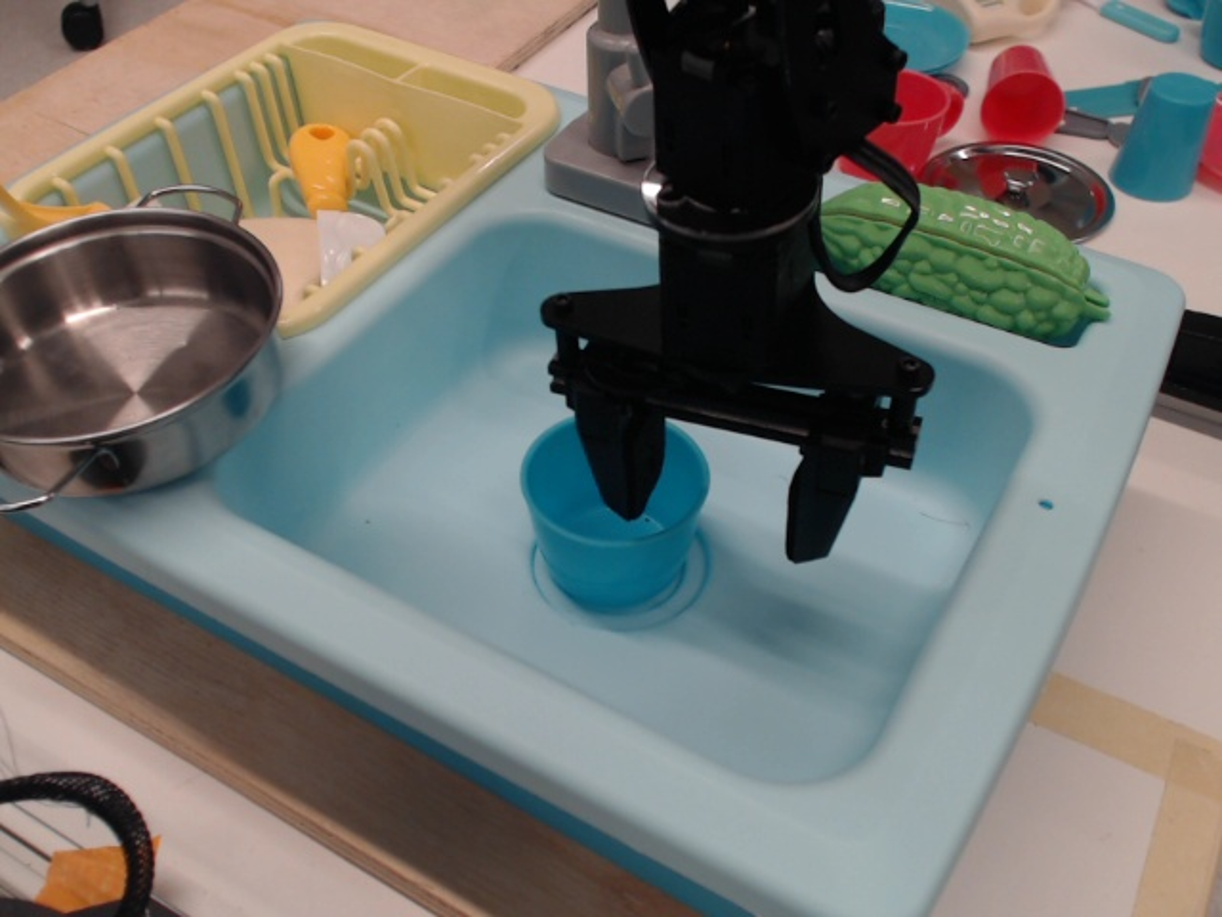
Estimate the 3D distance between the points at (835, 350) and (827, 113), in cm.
6.8
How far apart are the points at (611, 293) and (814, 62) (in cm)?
9.9
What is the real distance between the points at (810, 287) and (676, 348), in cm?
4.4
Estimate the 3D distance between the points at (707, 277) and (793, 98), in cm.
5.2
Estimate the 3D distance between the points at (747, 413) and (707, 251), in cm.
5.4
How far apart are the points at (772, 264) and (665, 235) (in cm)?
2.5
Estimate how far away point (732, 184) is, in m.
0.247
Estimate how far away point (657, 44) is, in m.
0.239
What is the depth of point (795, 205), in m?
0.254
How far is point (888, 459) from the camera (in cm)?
29.6
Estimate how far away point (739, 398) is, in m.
0.304
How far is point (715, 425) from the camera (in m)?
0.311
